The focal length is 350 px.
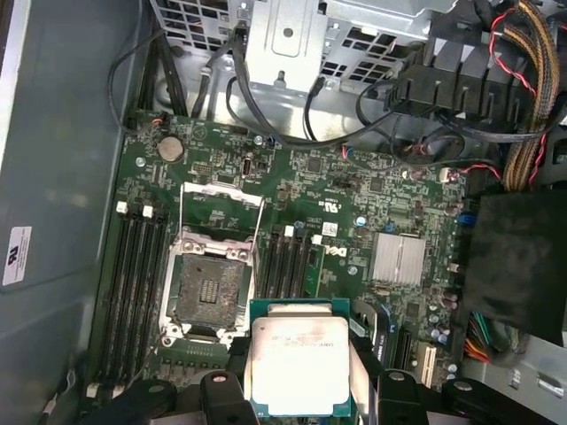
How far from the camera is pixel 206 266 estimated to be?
296 mm

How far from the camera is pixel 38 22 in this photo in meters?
0.16

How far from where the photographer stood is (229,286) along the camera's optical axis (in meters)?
0.30

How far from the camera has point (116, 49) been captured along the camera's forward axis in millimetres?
257

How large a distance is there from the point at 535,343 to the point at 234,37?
30.4cm

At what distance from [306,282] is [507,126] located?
19.1cm

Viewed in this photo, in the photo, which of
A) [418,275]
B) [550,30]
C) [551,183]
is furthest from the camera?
[418,275]

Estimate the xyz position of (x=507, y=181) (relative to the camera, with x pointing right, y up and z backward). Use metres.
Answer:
(0.175, 0.027, -0.269)

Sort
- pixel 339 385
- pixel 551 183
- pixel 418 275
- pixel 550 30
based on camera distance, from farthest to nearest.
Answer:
pixel 418 275, pixel 551 183, pixel 550 30, pixel 339 385

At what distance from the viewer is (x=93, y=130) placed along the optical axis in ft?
0.80

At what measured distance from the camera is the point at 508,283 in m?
0.25

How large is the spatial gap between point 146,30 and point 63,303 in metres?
0.23

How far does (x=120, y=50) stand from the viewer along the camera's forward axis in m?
0.26

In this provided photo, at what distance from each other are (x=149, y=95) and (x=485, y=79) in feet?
0.88

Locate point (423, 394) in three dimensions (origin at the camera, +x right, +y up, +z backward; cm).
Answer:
(4.5, -5.7, -11.1)

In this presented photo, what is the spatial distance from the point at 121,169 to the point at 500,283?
0.31 metres

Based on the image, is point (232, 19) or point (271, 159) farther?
point (271, 159)

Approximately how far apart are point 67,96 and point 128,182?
10.0 cm

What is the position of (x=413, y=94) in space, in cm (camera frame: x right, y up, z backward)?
(9.1, 8.4, -24.0)

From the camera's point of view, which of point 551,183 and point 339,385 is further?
point 551,183

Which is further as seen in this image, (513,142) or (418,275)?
(418,275)

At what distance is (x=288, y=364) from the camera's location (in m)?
0.15

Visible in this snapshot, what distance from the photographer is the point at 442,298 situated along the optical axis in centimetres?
31.9
